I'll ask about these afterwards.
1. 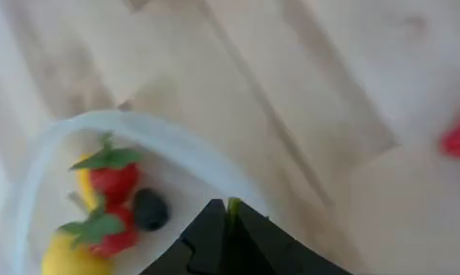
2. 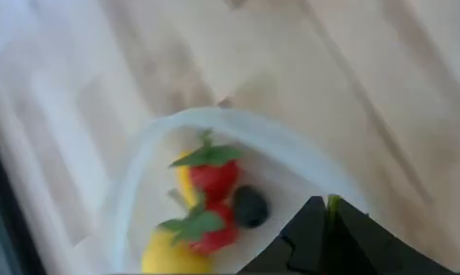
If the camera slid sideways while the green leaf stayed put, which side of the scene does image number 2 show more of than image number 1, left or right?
left
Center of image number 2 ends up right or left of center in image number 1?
left
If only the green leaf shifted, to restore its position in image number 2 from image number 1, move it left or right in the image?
right
